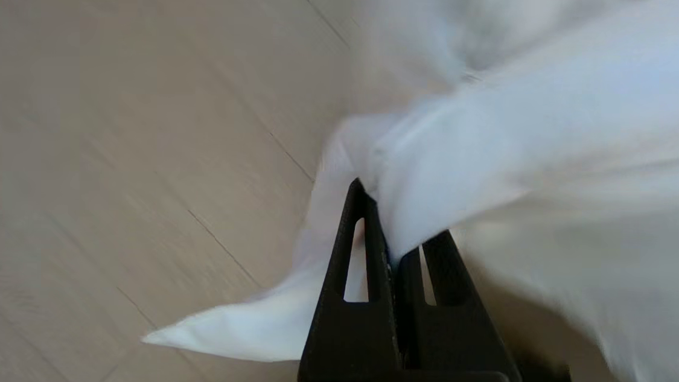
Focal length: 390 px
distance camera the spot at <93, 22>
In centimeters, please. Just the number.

68.7

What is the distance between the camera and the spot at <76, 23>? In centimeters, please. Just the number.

68.7

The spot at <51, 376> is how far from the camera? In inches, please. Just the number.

31.7

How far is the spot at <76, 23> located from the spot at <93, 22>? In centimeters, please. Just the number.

2.9

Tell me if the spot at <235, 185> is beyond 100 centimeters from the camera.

No.

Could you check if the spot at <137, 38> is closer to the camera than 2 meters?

Yes.

